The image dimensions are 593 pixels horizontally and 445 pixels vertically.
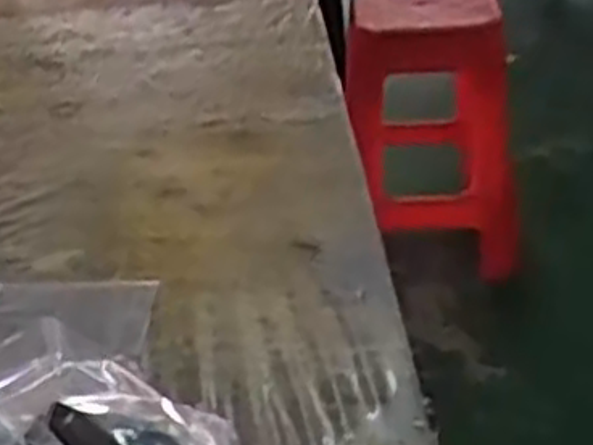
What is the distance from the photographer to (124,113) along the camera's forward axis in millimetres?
1347

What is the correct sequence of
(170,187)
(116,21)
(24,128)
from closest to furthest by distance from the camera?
(170,187), (24,128), (116,21)

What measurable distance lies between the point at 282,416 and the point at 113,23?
100.2 centimetres

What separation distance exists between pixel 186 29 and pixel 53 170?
19.31 inches

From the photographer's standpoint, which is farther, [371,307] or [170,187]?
[170,187]

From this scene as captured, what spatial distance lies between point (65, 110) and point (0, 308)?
46.4 centimetres

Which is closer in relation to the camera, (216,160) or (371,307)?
(371,307)

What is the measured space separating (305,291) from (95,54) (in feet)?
2.446

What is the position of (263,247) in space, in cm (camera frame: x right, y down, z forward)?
(-3.3, 2.4, 101.9)

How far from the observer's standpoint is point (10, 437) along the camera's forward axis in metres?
0.600

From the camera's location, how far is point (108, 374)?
75.1 cm

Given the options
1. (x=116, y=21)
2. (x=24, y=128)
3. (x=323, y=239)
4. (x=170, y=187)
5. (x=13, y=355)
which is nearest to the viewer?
(x=13, y=355)

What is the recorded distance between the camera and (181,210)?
1.087m

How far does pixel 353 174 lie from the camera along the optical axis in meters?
1.191

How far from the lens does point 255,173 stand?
1.153m

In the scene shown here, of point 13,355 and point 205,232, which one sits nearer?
point 13,355

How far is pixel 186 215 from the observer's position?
3.529 feet

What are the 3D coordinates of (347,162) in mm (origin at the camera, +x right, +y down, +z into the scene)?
(58, -70, 1215)

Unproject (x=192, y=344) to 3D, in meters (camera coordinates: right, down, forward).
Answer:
(-0.088, 0.103, 0.874)

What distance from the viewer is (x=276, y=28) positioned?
62.93 inches

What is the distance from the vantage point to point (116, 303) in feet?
3.057

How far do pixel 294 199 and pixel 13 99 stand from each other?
18.38 inches

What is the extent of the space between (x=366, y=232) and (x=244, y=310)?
0.578 ft
